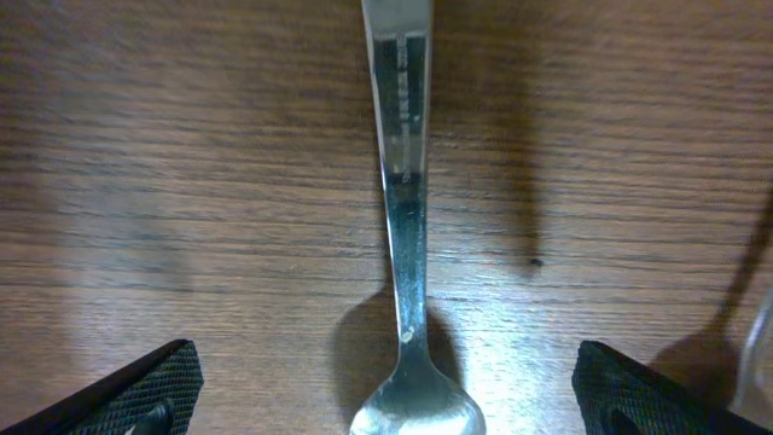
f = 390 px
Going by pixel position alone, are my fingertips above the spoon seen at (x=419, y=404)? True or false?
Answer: True.
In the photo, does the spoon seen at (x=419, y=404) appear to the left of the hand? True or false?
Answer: False.
